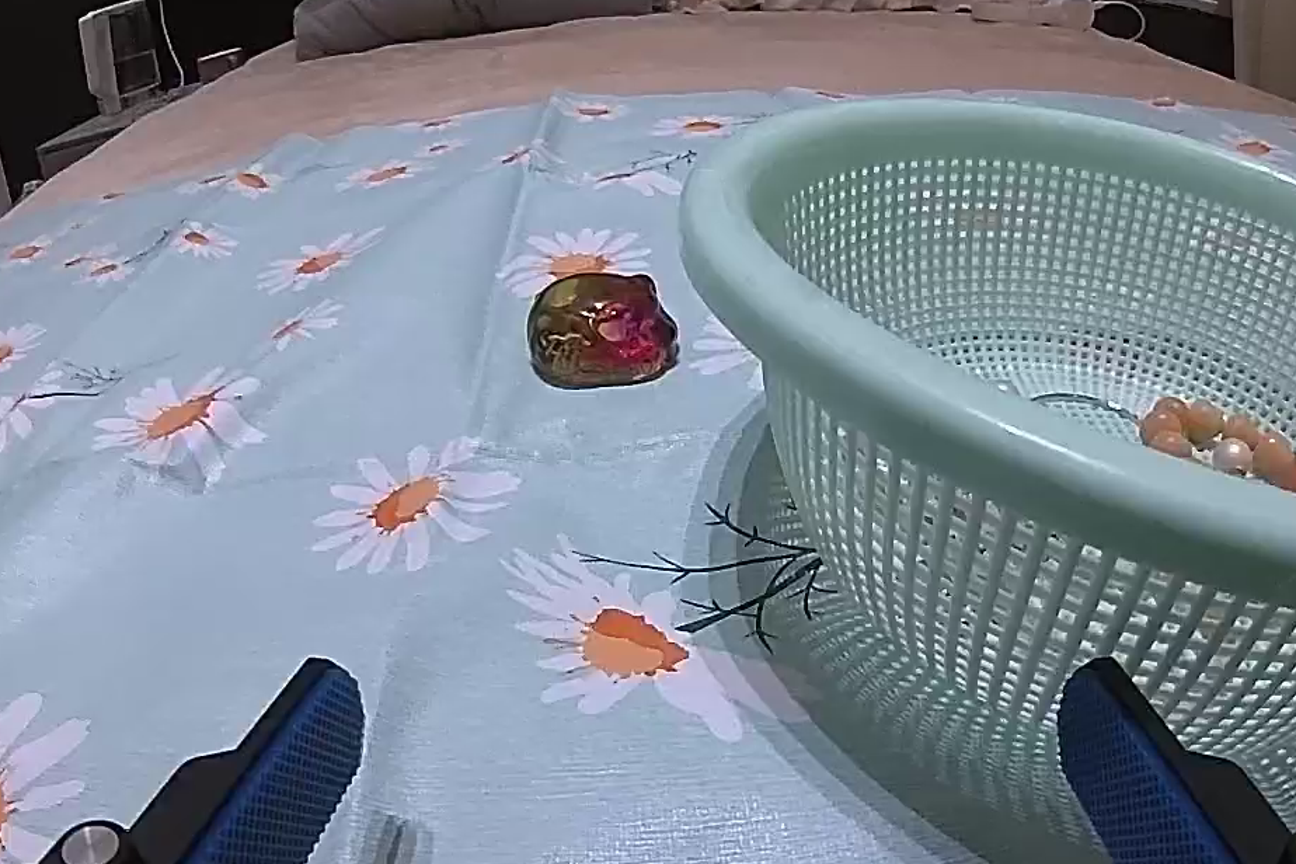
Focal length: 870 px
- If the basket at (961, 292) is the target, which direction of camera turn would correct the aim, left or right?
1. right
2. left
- 1. right
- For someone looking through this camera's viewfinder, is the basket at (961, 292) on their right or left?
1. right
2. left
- 1. right
